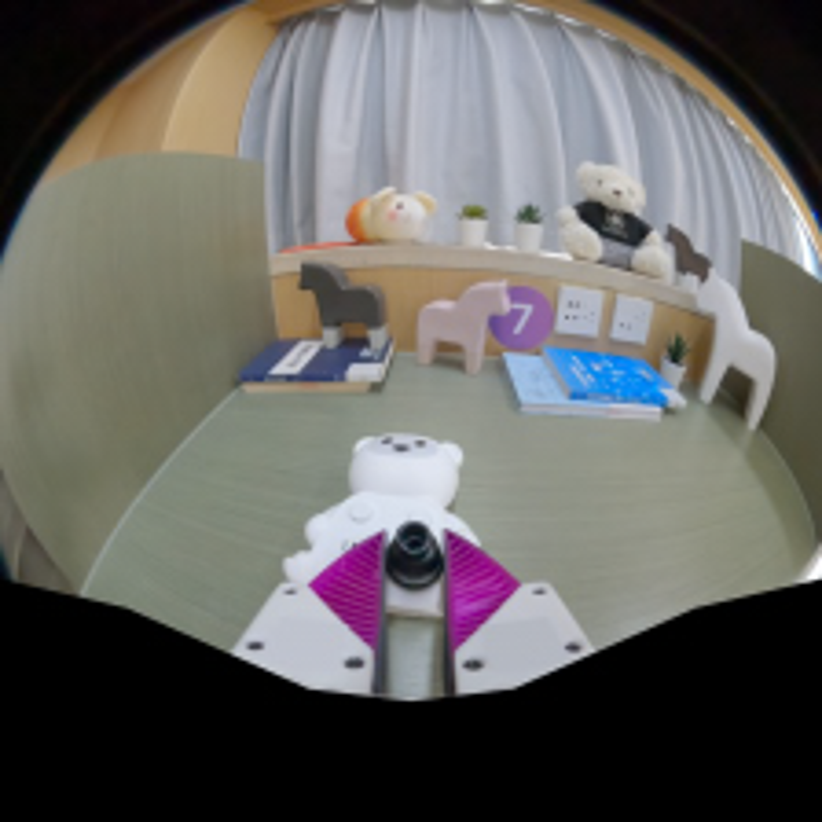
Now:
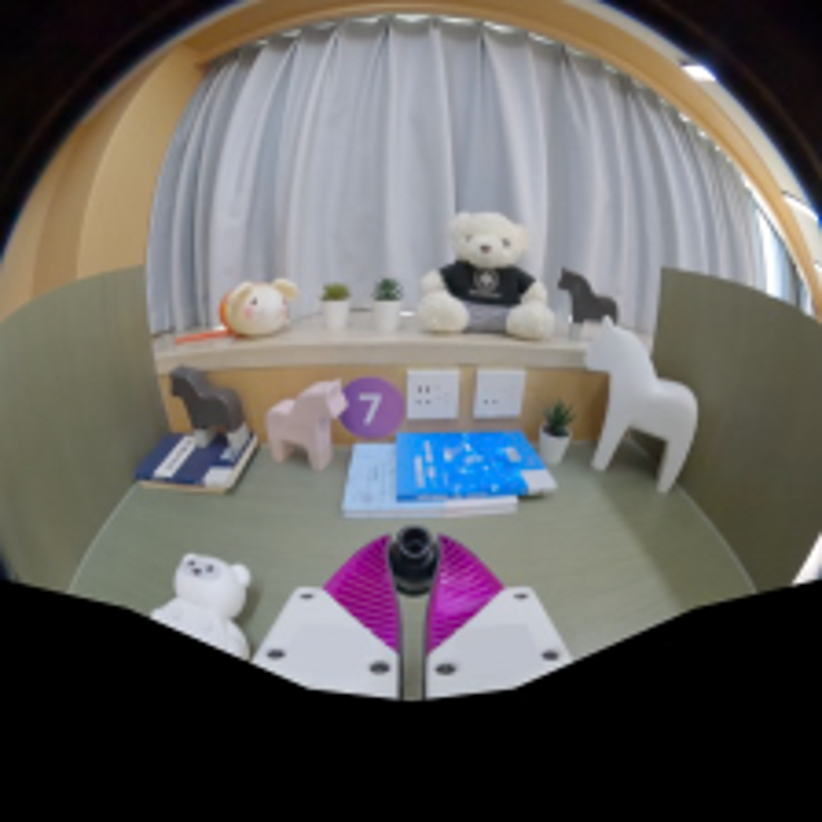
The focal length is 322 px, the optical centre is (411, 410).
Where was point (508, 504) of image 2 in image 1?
[655, 412]
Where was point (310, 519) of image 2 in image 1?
[483, 413]
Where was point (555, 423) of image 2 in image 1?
[675, 353]
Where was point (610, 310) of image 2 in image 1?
[706, 267]
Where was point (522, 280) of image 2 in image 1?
[642, 227]
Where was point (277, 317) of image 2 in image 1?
[421, 224]
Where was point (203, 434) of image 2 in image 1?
[334, 333]
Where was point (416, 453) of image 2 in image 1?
[569, 362]
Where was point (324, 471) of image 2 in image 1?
[478, 375]
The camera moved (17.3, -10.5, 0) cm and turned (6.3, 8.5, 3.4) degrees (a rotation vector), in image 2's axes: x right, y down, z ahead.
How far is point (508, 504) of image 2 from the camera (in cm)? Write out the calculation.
Same point in image 1: (655, 412)
Lens distortion: too large to triangulate
Depth by eye ≈ 42.9 cm
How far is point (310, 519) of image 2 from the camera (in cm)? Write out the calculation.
Same point in image 1: (483, 413)
Lens distortion: too large to triangulate
Depth by eye ≈ 41.1 cm
